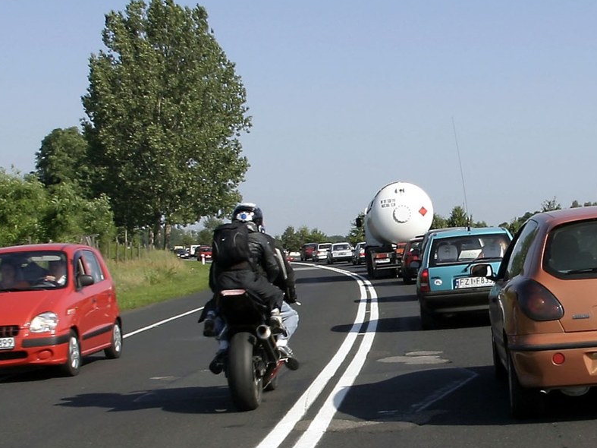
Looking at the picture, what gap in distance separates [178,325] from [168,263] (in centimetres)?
3488

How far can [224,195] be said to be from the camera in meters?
69.9

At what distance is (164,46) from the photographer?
6864 centimetres

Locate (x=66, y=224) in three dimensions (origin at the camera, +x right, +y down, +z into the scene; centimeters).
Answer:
(-832, 1, 3996)

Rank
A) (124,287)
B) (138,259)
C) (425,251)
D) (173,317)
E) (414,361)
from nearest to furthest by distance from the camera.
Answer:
(414,361)
(425,251)
(173,317)
(124,287)
(138,259)

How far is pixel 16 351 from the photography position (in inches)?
503

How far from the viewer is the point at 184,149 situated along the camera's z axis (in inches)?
2585

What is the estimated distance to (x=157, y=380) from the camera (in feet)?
40.1

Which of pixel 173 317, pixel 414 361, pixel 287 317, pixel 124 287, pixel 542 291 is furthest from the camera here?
pixel 124 287

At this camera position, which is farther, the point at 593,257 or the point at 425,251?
the point at 425,251

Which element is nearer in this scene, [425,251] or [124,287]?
[425,251]

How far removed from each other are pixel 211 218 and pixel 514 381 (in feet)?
215

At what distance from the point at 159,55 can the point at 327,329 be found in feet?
169

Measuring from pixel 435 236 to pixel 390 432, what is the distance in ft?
36.1

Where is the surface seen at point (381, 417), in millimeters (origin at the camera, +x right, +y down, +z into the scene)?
(650, 1504, 8578)

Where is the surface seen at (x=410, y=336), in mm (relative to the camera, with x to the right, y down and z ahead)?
(1636, 1653, 16137)

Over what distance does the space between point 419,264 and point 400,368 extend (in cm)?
687

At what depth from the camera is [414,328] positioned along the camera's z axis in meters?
17.8

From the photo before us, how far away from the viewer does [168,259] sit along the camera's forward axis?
59.2 m

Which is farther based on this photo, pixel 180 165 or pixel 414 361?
pixel 180 165

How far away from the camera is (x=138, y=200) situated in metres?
66.7

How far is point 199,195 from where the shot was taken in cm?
6750

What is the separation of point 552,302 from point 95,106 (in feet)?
201
